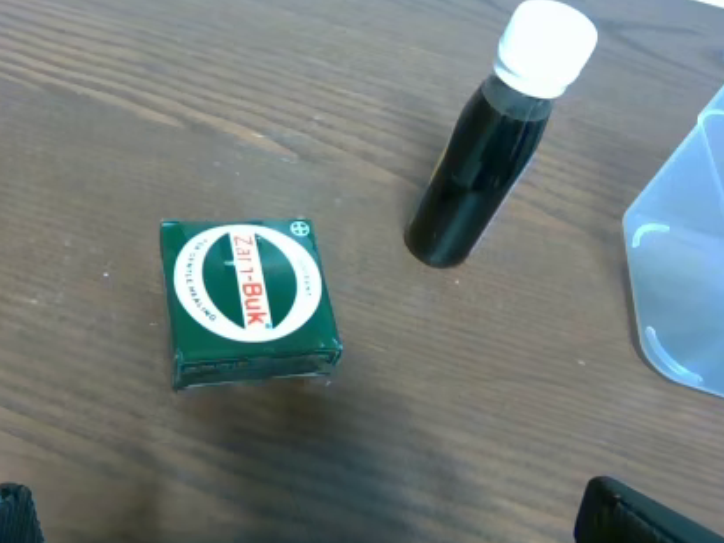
(1) Rotating the image by a full turn, which half holds the small green box at <252, 324>, left or right?
Solution: Left
(2) To centre the white cap at <549, 37> in the photo, should the white cap at <549, 37> be slid right or left, as seen from the camera?
Solution: Left
